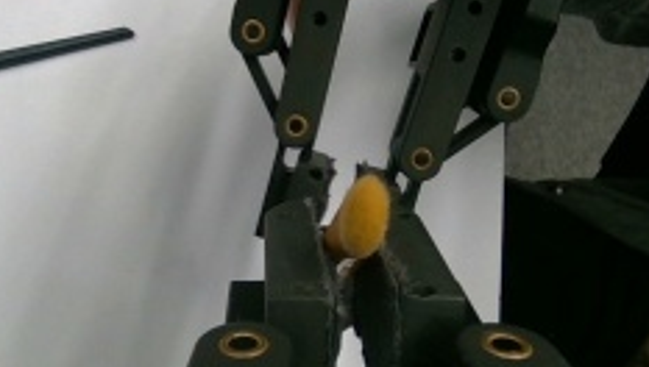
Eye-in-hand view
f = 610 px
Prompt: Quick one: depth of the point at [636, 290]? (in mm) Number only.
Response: 366

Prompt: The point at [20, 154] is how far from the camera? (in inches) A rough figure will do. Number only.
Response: 10

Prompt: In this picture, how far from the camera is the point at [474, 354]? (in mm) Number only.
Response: 71

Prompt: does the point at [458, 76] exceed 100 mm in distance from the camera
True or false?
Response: True

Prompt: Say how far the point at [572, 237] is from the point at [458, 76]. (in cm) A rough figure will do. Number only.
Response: 29

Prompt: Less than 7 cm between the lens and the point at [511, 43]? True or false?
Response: False

